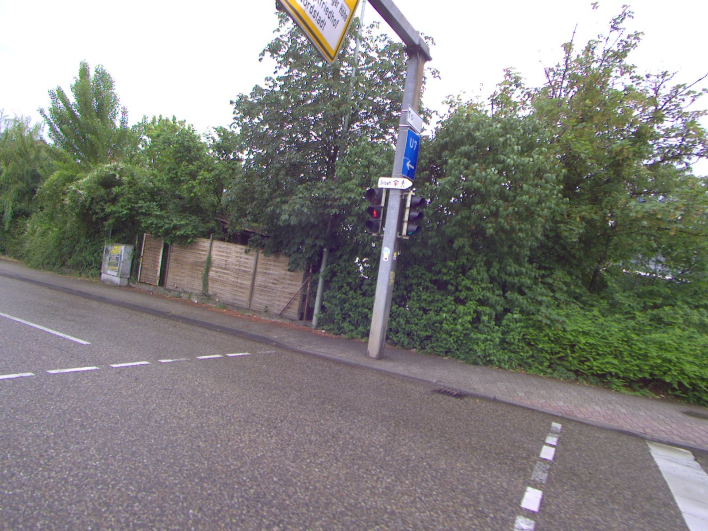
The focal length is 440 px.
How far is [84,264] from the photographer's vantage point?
16.6 meters

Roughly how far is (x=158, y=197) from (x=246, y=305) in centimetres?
534

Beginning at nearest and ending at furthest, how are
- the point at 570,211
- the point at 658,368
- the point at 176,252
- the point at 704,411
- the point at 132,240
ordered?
the point at 704,411 < the point at 658,368 < the point at 570,211 < the point at 176,252 < the point at 132,240

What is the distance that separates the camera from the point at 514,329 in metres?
9.19

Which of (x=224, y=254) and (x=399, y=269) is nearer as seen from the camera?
(x=399, y=269)

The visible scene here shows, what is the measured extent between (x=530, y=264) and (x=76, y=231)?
14.8 metres

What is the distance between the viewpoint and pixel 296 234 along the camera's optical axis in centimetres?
1172

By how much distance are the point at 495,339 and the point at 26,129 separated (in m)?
27.0

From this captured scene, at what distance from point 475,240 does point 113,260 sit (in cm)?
1241

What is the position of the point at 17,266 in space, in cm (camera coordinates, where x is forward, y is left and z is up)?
(1989, 1512, -3)

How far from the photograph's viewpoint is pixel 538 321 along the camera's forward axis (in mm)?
9305

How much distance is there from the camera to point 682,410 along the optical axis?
7624 mm

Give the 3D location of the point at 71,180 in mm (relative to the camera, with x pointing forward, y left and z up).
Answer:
(16624, 10580, 3043)

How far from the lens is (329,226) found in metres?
11.3

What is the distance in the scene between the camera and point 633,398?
788 cm

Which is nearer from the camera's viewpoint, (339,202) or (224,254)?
(339,202)

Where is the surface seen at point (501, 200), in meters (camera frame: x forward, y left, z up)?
(9.44, -3.19, 1.36)

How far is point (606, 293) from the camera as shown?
12.0 m

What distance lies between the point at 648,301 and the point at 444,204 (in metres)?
5.44

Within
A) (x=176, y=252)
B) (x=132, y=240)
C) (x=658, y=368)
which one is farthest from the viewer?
(x=132, y=240)

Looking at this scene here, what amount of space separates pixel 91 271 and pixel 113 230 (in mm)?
1941

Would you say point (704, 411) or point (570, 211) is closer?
point (704, 411)

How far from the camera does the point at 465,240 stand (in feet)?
28.4
